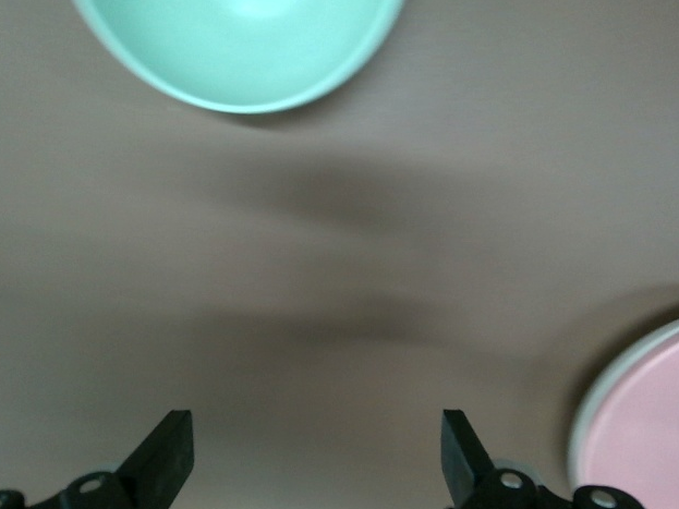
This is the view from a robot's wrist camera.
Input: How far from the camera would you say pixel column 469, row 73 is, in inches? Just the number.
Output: 8.8
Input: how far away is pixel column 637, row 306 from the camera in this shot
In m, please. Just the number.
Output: 0.263
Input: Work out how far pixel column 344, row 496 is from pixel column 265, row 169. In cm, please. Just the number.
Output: 24.1
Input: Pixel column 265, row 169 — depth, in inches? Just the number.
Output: 9.5
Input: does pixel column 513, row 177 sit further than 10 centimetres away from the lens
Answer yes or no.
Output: yes
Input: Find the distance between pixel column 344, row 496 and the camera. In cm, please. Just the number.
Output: 30.8
